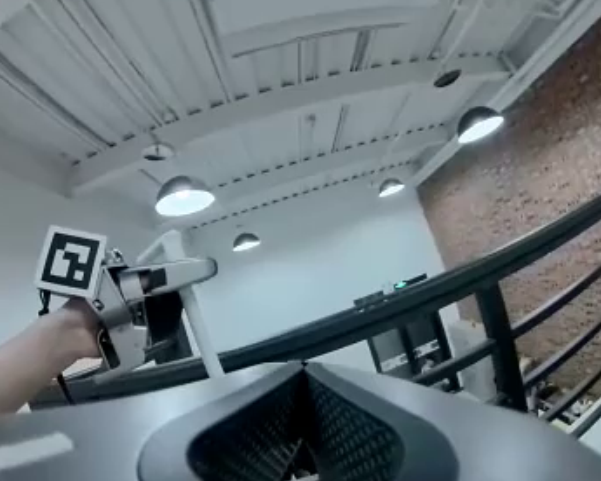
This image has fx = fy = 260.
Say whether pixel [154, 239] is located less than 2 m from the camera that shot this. Nope.
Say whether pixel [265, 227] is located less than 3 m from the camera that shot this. Nope.
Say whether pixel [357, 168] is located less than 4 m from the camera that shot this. Nope.
